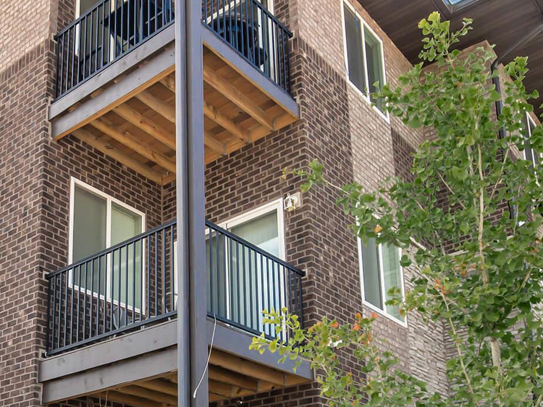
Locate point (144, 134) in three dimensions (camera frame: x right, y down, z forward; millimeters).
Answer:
(-1814, -983, 11370)

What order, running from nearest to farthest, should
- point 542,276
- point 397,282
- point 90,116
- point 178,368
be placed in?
point 542,276
point 178,368
point 90,116
point 397,282

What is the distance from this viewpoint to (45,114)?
1086cm

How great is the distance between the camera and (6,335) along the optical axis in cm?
1012

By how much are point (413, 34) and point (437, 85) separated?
31.3ft

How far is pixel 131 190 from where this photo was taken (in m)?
11.8

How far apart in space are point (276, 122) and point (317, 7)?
2.33 metres

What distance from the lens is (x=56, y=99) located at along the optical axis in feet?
35.5

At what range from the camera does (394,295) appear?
5.80m

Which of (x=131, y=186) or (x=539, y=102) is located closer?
(x=131, y=186)

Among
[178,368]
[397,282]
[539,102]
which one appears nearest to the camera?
[178,368]

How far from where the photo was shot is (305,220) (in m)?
10.4

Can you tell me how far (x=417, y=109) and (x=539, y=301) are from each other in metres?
1.59

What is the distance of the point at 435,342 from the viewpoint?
13247 mm

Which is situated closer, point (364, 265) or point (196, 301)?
point (196, 301)

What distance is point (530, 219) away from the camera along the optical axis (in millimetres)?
5798

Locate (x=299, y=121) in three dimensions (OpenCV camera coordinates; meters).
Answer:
(0.36, -1.10, 11.00)

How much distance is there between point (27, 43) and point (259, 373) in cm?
608

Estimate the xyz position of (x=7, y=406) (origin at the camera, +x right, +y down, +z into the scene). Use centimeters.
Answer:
(-327, 252, 971)

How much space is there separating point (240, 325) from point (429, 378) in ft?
16.3

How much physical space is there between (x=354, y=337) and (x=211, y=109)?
574cm

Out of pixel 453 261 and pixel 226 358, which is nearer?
pixel 453 261

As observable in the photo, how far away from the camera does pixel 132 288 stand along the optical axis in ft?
35.4
